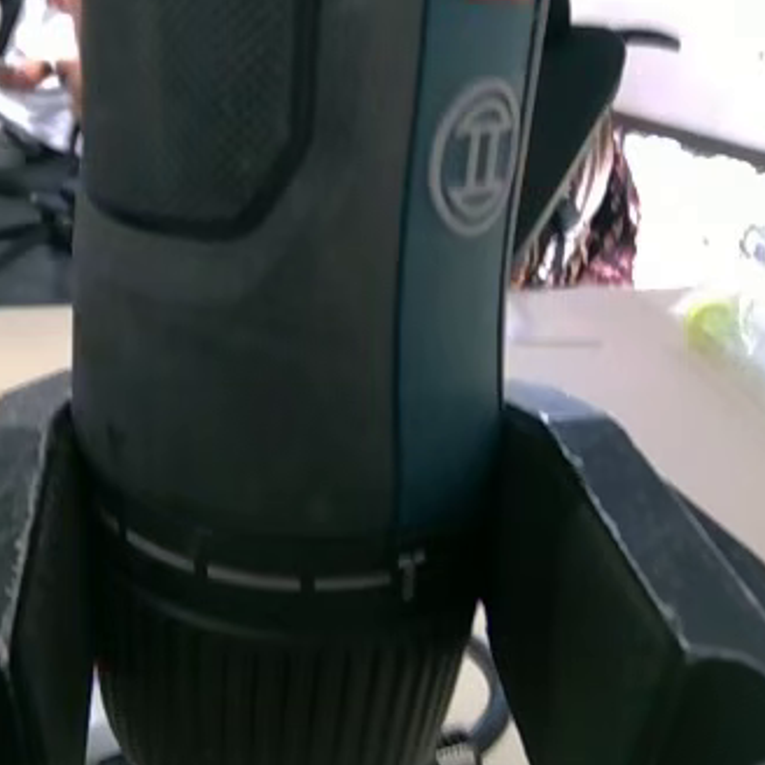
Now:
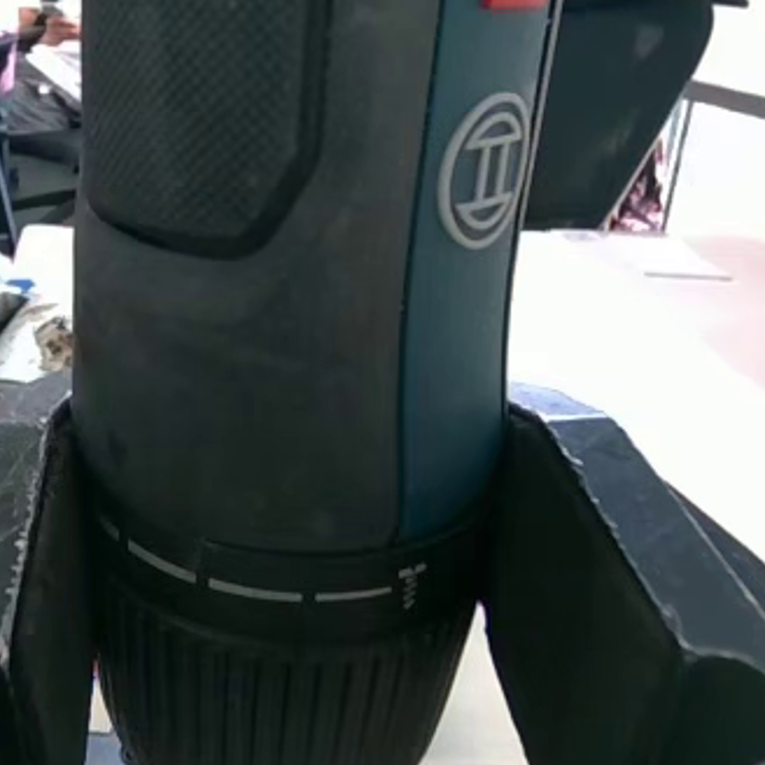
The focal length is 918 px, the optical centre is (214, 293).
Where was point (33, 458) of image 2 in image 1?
on the gripper
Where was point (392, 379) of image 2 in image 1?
on the gripper
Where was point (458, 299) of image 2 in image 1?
on the gripper
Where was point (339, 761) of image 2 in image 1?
on the gripper
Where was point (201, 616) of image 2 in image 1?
on the gripper
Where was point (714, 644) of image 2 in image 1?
on the gripper
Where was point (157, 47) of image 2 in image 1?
on the gripper
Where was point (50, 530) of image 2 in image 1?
on the gripper
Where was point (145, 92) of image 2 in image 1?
on the gripper
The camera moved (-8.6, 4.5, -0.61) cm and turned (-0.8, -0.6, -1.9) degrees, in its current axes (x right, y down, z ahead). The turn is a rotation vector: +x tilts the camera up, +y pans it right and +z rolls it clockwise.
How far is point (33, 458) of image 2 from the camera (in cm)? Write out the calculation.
Same point in image 1: it moves with the camera, so can't triangulate
Estimated depth ≈ 7.5 cm
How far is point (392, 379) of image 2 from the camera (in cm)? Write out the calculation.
Same point in image 1: it moves with the camera, so can't triangulate
Estimated depth ≈ 6.6 cm
